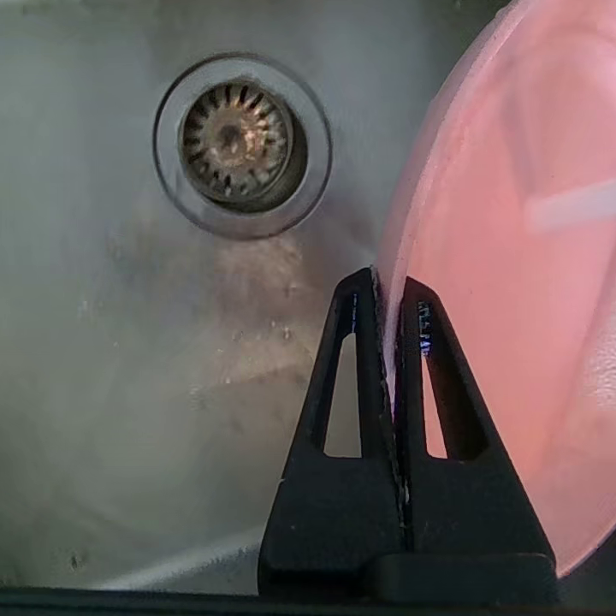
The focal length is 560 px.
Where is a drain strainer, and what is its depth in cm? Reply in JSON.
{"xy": [241, 138], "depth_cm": 37.9}
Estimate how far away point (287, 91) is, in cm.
38.6
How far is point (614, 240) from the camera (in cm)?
19.8
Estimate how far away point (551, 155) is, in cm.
17.3
